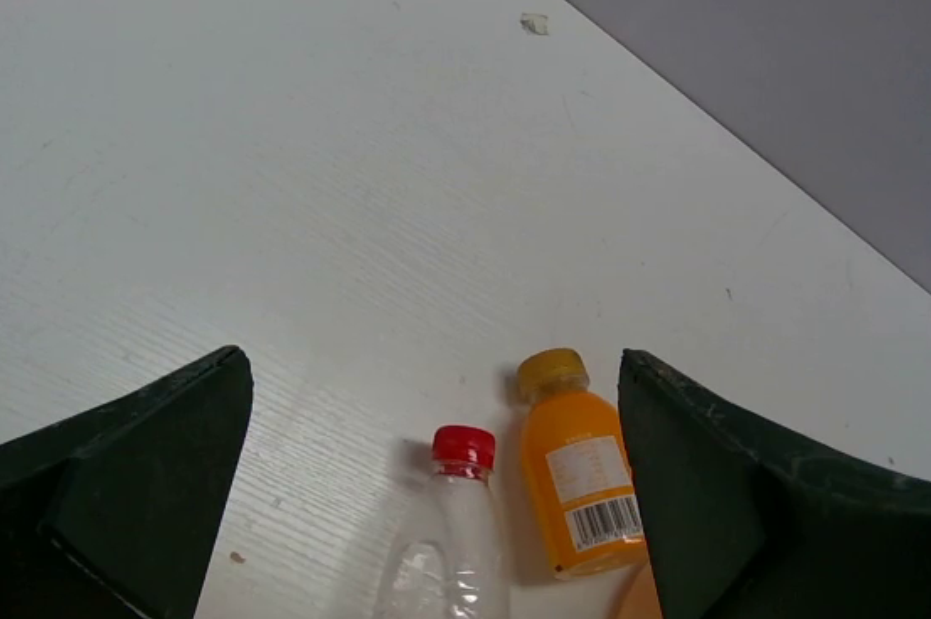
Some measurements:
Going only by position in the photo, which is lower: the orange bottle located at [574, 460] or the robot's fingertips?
In the photo, the orange bottle located at [574, 460] appears lower than the robot's fingertips.

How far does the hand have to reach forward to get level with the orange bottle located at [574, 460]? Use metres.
0.063 metres in the pointing direction.

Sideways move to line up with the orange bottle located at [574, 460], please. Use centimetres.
About 6.5 centimetres to the right, I think.

